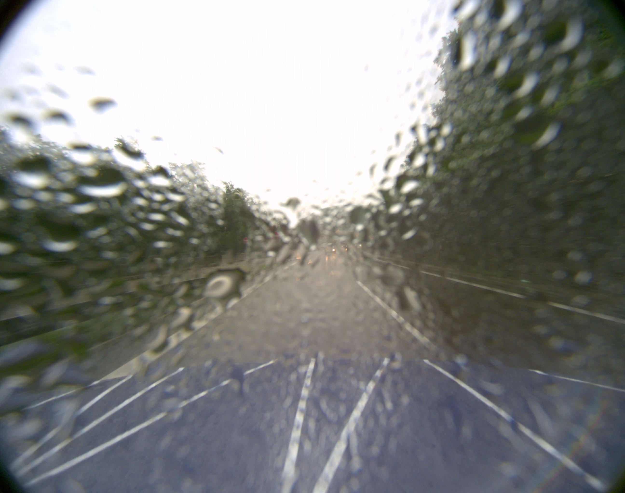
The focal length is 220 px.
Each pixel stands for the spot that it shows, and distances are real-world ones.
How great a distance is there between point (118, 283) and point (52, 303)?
3.98 m

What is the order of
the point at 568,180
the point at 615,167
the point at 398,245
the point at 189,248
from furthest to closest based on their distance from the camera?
the point at 189,248 > the point at 398,245 > the point at 568,180 > the point at 615,167

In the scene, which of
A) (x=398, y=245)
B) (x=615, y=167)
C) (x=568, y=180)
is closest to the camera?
(x=615, y=167)

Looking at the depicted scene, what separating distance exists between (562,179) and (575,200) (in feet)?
3.39

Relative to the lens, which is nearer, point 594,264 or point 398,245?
point 594,264

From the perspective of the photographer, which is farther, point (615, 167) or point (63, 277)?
point (63, 277)

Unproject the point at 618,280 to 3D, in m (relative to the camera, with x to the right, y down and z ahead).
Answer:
(7.33, 0.76, 5.28)

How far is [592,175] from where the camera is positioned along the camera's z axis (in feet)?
20.8

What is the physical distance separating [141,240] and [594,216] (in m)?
29.8

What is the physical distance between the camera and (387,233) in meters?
28.1

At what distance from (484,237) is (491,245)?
0.76 meters

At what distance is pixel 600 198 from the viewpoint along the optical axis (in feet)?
19.7

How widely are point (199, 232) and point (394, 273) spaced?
2840cm

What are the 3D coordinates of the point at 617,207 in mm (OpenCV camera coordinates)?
(7801, -1071, 5644)

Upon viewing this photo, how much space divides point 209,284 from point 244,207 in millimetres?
46216

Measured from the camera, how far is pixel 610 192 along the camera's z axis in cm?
582

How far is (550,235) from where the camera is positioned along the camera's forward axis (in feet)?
23.2

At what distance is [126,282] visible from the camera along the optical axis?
12.0 metres

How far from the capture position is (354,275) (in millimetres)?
12086

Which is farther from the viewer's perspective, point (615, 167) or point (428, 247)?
point (428, 247)

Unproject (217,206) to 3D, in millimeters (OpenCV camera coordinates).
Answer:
(-17622, -7830, 40143)

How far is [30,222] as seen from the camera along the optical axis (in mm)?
13625

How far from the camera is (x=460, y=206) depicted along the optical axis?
1246 cm
